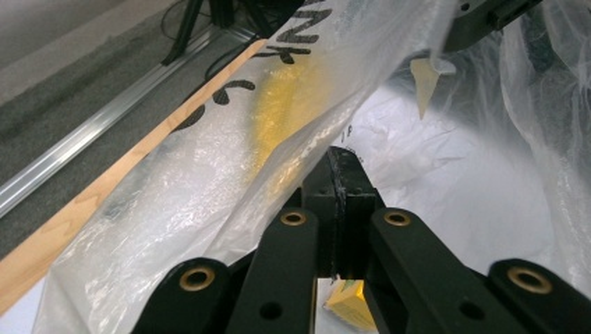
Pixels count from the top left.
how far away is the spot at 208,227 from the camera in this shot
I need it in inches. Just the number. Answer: 11.6
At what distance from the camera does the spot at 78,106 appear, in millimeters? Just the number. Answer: 1176
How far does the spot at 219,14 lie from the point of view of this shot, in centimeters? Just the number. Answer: 136.4
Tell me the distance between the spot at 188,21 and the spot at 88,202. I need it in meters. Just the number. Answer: 1.149
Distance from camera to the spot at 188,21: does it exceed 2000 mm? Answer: no
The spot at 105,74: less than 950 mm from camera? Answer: no
